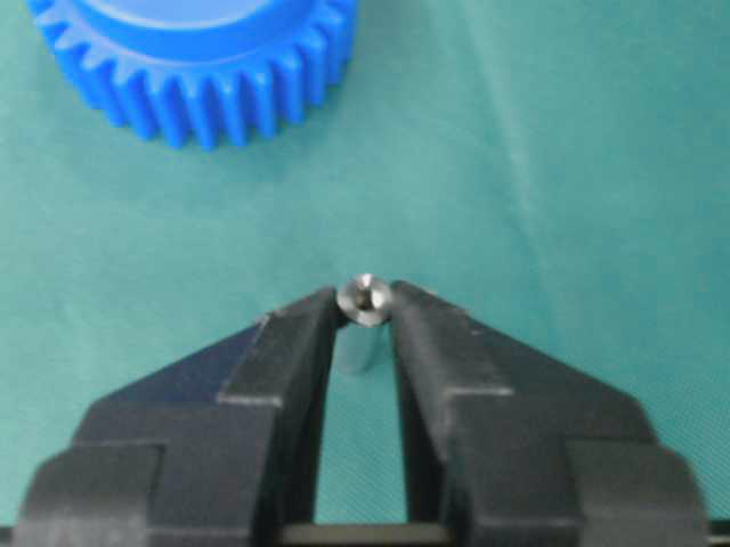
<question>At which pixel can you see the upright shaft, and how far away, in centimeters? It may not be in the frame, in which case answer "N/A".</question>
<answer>365,300, 14.0 cm</answer>
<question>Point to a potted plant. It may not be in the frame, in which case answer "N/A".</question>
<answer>N/A</answer>
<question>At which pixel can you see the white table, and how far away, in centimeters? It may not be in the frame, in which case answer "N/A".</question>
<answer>N/A</answer>
